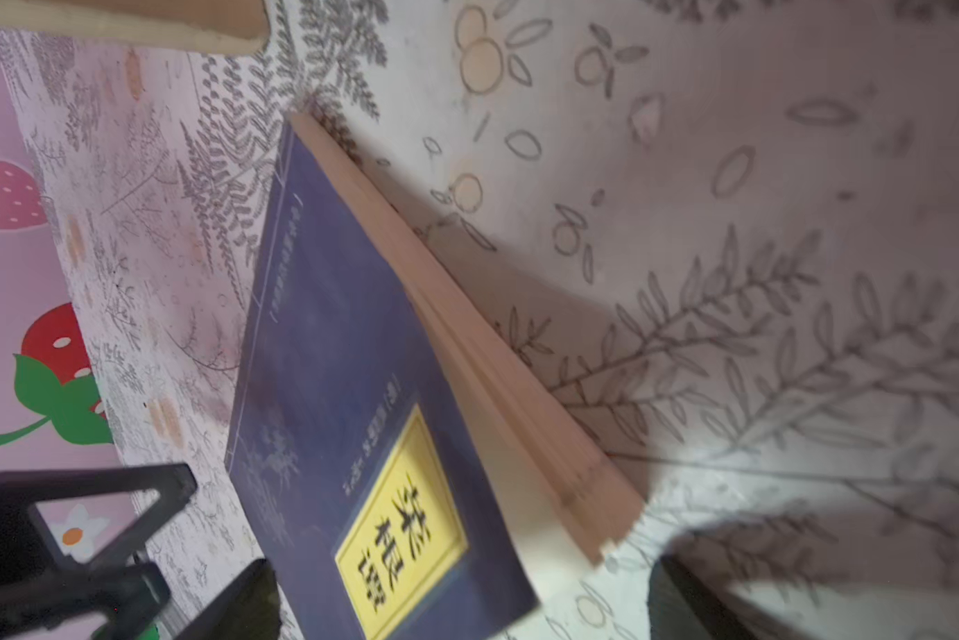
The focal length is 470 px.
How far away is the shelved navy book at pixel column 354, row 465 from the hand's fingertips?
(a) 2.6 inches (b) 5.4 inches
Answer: (a)
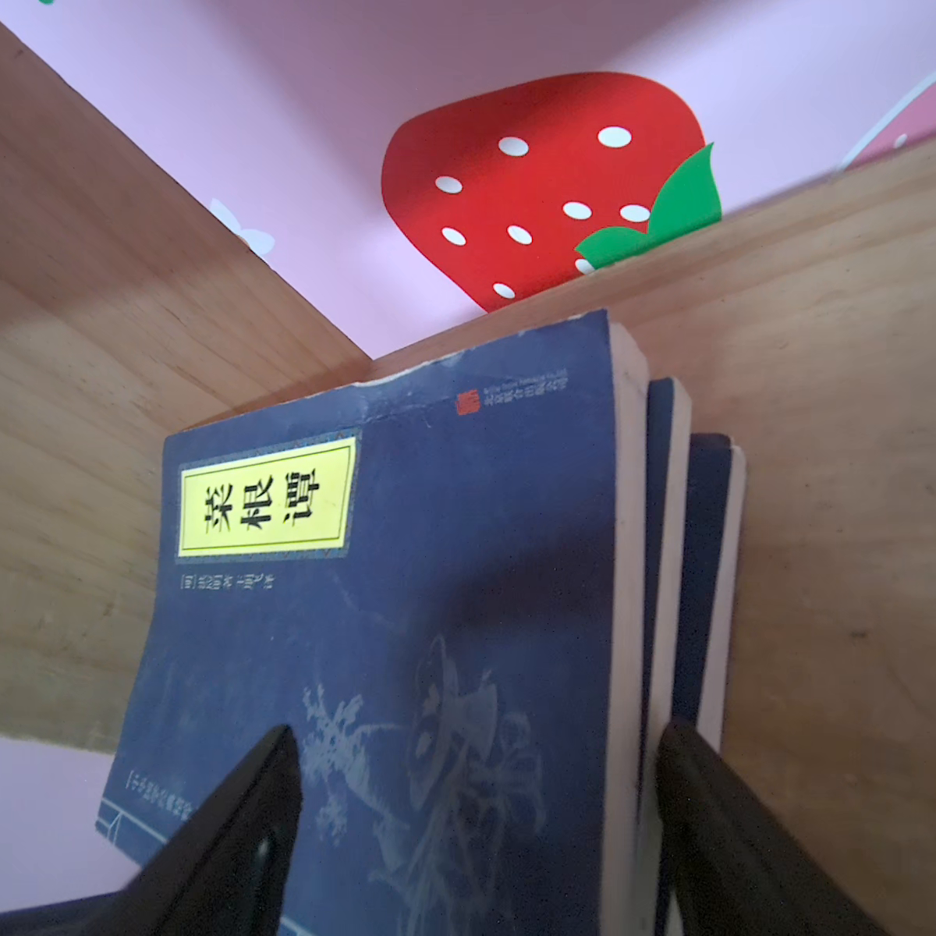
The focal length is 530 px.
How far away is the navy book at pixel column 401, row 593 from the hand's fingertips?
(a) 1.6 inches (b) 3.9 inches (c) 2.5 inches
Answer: (a)
